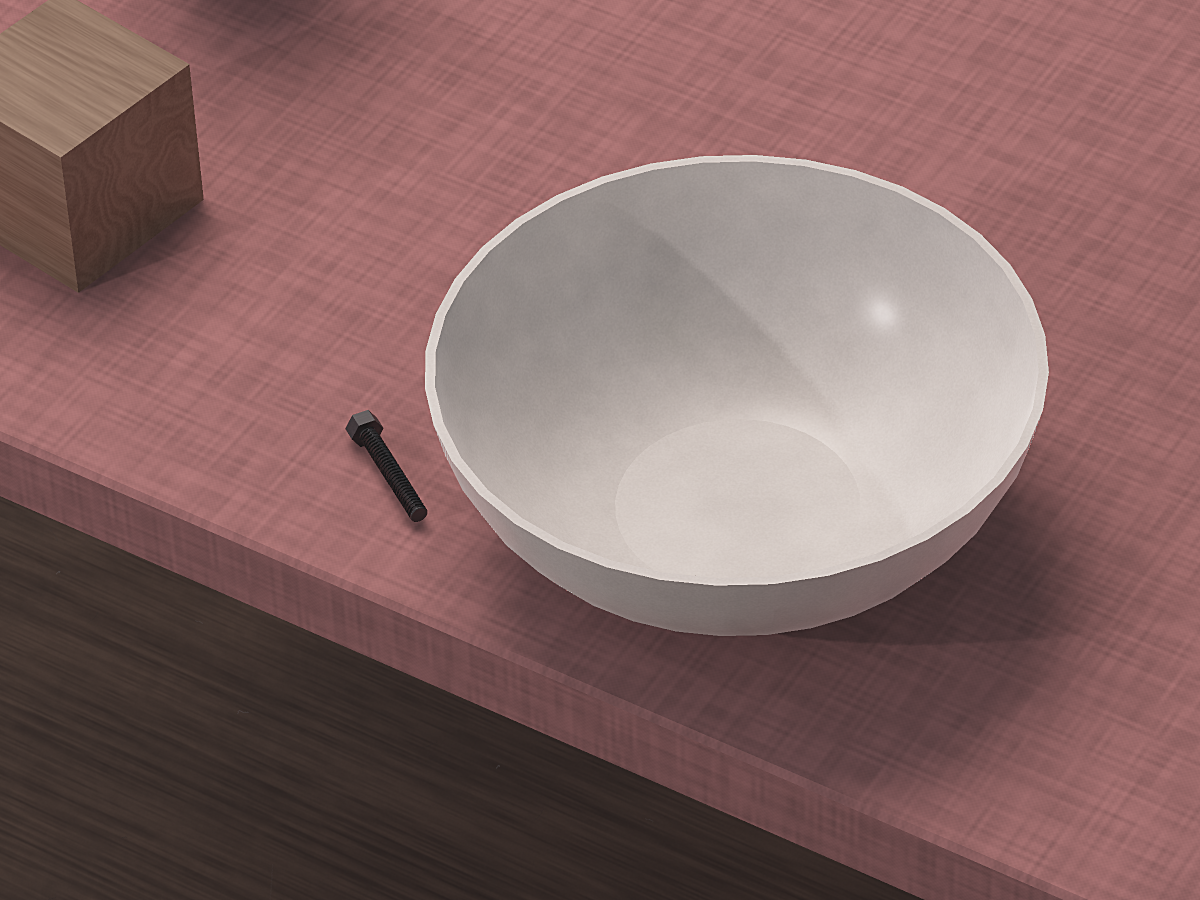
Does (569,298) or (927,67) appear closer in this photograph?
(569,298)

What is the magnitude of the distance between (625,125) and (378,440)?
171mm

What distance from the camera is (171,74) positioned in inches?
66.25

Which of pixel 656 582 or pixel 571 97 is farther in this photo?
pixel 571 97

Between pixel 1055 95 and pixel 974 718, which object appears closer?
pixel 974 718

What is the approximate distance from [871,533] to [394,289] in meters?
0.189

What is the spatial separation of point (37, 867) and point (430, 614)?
0.863 m

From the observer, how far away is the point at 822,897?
239.2 centimetres

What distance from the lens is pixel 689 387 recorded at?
5.405 ft

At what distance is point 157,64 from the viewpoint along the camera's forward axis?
168.6 cm

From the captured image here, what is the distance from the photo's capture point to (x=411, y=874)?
240.8 cm

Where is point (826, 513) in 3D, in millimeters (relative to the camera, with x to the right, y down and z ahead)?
(69, 19, 1611)

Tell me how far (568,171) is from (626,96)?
41 millimetres

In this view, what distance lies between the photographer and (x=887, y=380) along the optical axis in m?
1.635

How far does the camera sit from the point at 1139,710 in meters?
1.555

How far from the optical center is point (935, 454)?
1613mm

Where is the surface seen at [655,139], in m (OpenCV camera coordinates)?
(0.018, -0.102, 1.742)
